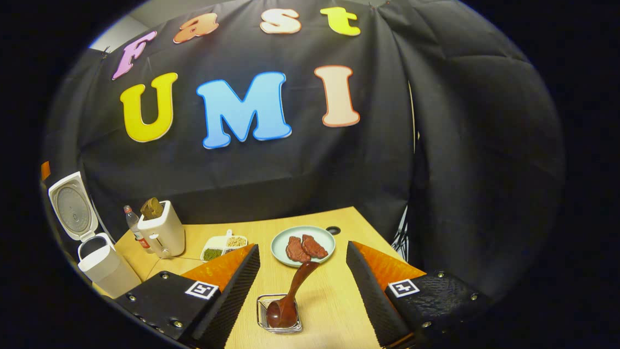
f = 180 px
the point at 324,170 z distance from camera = 73.2 cm.
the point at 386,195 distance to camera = 81.3 cm.
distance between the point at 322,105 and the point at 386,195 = 56.2 cm.
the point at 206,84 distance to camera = 52.7 cm.
